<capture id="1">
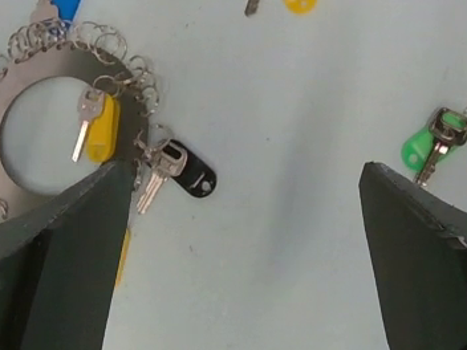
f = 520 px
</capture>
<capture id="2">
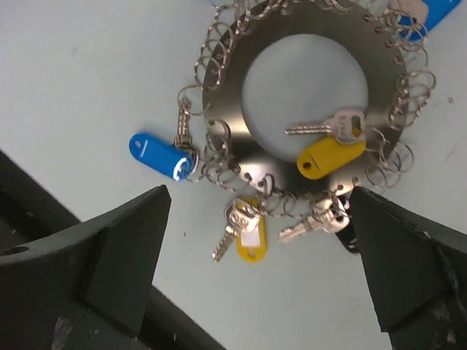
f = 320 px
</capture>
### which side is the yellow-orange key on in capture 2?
right

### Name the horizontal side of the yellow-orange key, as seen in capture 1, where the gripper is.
right

